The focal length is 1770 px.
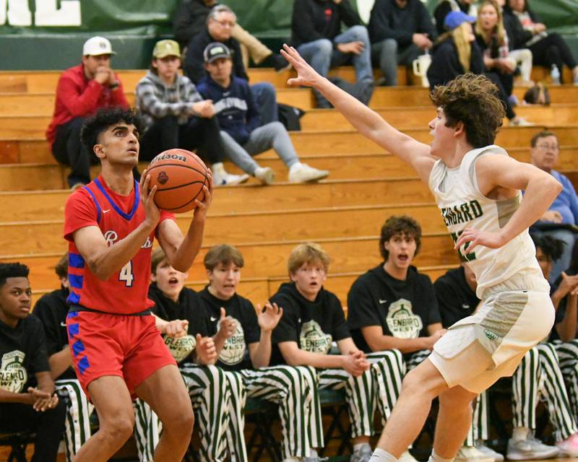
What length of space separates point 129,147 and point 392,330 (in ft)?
10.7

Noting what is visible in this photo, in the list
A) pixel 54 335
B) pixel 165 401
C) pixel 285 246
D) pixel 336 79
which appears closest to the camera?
pixel 165 401

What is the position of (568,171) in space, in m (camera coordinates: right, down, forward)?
(2.48, -0.53, 15.68)

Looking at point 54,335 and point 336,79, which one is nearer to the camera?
point 54,335

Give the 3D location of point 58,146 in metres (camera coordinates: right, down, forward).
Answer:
(-1.76, -0.65, 13.52)

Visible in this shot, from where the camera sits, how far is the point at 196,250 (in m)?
7.96

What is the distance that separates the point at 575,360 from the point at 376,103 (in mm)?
6510

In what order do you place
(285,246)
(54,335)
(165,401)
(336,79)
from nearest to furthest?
(165,401) → (54,335) → (285,246) → (336,79)

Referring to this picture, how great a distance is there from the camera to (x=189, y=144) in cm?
1380

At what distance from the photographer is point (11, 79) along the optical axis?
15.8 metres

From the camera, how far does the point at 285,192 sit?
550 inches

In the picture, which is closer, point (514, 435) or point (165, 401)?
point (165, 401)

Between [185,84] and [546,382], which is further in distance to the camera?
[185,84]

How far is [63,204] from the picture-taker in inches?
515

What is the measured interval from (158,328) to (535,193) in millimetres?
2919

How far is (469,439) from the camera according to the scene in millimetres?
10446

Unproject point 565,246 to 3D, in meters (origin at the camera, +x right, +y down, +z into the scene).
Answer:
(2.03, 0.11, 13.00)

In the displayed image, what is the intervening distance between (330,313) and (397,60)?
760cm

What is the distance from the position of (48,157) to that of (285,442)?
17.1 feet

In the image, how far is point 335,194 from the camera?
46.9 ft

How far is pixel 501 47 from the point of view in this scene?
17.3 metres

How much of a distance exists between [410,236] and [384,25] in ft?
23.3

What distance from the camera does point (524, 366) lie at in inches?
425
